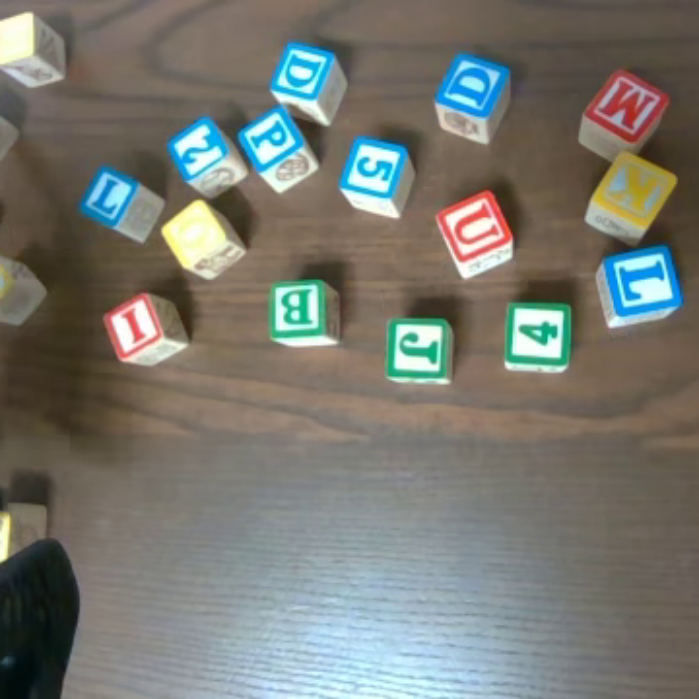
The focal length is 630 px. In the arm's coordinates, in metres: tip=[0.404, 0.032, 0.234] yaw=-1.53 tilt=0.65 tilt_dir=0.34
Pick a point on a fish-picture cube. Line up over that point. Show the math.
Fish-picture cube: pixel (472, 96)
Going straight down, the gripper lands at: (474, 500)
Offset right in the image ≈ 0.006 m
Offset up in the image ≈ 0.205 m
Image right, in the arm's axes = (cos(yaw), sin(yaw)) = (cos(-1.53), sin(-1.53)) = (0.041, -0.999)
Image up, in the arm's axes = (-sin(yaw), cos(yaw)) = (0.999, 0.041)
Move = offset right · image right + offset up · image up = 0.006 · (0.041, -0.999) + 0.205 · (0.999, 0.041) = (0.205, 0.002) m
Target = tip + move = (0.404, 0.032) + (0.205, 0.002) = (0.609, 0.034) m
Length of the move = √(0.205² + 0.002²) = 0.205 m
Lined up to begin with (within 0.02 m)? 0.205 ≥ 0.02, so no
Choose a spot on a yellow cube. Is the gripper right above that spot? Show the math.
Yellow cube: pixel (637, 185)
Going straight down, the gripper lands at: (474, 500)
Offset right in the image ≈ 0.083 m
Offset up in the image ≈ 0.150 m
Image right, in the arm's axes = (cos(yaw), sin(yaw)) = (cos(-1.53), sin(-1.53)) = (0.041, -0.999)
Image up, in the arm's axes = (-sin(yaw), cos(yaw)) = (0.999, 0.041)
Move = offset right · image right + offset up · image up = 0.083 · (0.041, -0.999) + 0.150 · (0.999, 0.041) = (0.153, -0.077) m
Target = tip + move = (0.404, 0.032) + (0.153, -0.077) = (0.557, -0.045) m
Length of the move = √(0.153² + (-0.077)²) = 0.171 m
Lined up (within 0.02 m)? 0.171 ≥ 0.02, so no
